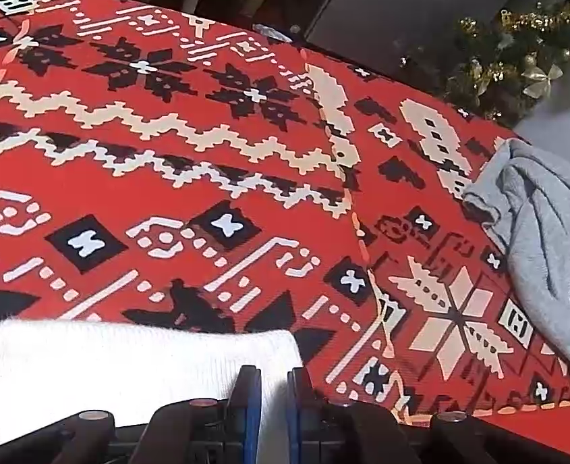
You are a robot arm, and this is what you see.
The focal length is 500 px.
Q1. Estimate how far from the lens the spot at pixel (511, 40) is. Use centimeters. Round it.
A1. I'd estimate 121 cm.

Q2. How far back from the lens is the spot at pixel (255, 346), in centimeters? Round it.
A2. The depth is 17 cm.

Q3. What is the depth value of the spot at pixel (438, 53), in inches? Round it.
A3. Approximately 57 in.

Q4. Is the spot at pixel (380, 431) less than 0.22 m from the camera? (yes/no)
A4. Yes

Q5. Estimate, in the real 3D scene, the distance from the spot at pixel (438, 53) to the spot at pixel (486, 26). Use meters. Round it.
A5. About 0.20 m apart.

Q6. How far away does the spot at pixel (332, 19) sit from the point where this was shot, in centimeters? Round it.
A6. About 143 cm from the camera.

